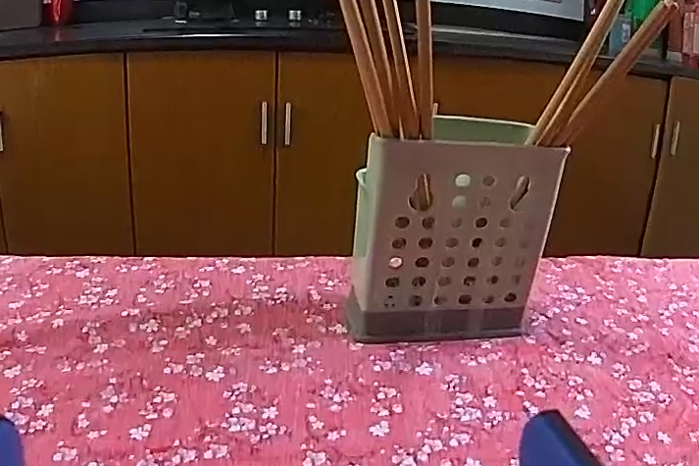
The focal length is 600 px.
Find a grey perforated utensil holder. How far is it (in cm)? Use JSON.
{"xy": [454, 213], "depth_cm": 34.5}
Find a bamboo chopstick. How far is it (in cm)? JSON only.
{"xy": [667, 9], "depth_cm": 25.9}
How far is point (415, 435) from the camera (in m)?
0.292
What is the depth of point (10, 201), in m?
1.448
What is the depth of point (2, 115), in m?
1.355
